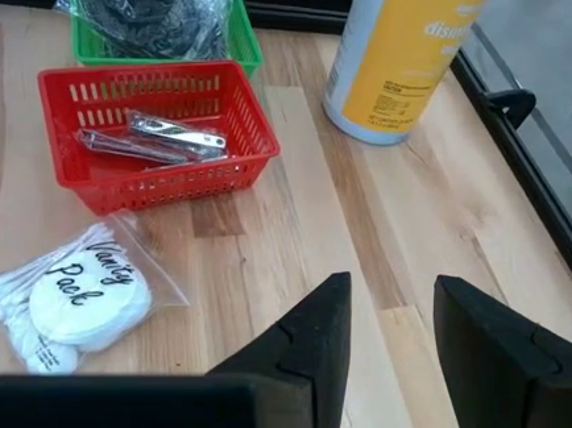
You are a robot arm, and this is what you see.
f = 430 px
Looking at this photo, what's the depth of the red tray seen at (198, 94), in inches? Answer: 15.3 in or so.
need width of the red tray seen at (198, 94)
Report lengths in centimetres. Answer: 15.2 cm wide.
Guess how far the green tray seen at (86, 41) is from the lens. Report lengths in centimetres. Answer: Approximately 36.1 cm.
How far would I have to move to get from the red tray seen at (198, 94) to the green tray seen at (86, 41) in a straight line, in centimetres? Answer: ~9.8 cm
